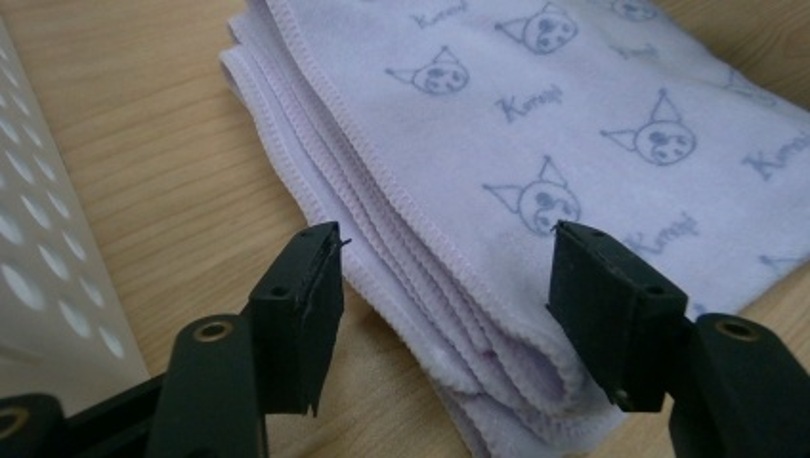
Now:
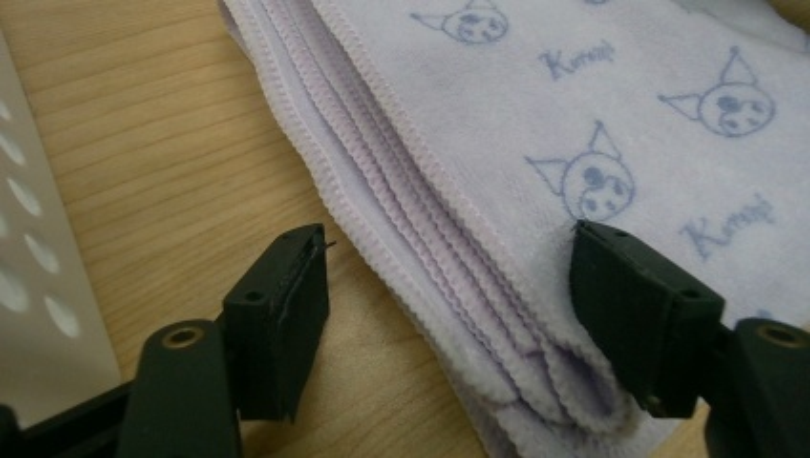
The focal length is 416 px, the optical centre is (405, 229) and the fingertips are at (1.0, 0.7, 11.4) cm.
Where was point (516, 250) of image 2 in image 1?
[473, 260]
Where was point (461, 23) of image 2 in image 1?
[428, 77]
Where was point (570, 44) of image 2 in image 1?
[522, 90]
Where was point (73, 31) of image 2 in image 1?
[96, 95]
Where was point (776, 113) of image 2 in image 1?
[697, 145]
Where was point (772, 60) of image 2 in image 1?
[695, 99]
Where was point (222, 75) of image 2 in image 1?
[226, 126]
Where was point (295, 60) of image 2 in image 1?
[288, 114]
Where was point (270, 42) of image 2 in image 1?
[267, 101]
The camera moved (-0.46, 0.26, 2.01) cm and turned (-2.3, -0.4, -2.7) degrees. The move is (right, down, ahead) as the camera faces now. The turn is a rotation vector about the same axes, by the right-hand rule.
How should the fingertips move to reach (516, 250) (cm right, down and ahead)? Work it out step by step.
In image 1: (473, 260)
Lens distortion: small
Without the rotation = (473, 260) rotated by (2.3, 0.4, 2.7) degrees = (475, 247)
Disparity in x = 475 - 516 = -41 px
Pixels from centre = 475 - 405 = 70 px
Depth = (focal length × move right - pixels from centre × move ahead) / disparity = (416 × (-0.46) - 70 × 2.01) / (-41) = (-191.36 - 140.7) / (-41) = -332.06 / (-41) = 8.1 cm
Right of the camera = (x - centre x) × depth / focal length = (516 - 405) × 8.1 / 416 = 2.2 cm
Down from the camera = (y - centre y) × depth / focal length = (250 - 229) × 8.1 / 416 = 0.4 cm
From the fingertips = (right, down, depth) - fingertips = (2.2, 0.4, 8.1) - (1.0, 0.7, 11.4) = (1.2, -0.3, -3.3) cm
Between the fingers? maybe
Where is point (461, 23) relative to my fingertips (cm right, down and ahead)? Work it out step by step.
In image 1: (428, 77)
Lens distortion: small
Without the rotation = (428, 77) rotated by (2.3, 0.4, 2.7) degrees = (439, 59)
Disparity in y = 59 - 23 = 36 px
Pixels from centre = 59 - 229 = -170 px
Depth = (focal length × move down - pixels from centre × move ahead) / disparity = (416 × 0.26 - (-170) × 2.01) / 36 = (108.16 - (-341.7)) / 36 = 449.86 / 36 = 12.5 cm
Right of the camera = (x - centre x) × depth / focal length = (461 - 405) × 12.5 / 416 = 1.7 cm
Down from the camera = (y - centre y) × depth / focal length = (23 - 229) × 12.5 / 416 = -6.2 cm
From the fingertips = (right, down, depth) - fingertips = (1.7, -6.2, 12.5) - (1.0, 0.7, 11.4) = (0.7, -6.9, 1.1) cm
Between the fingers? no
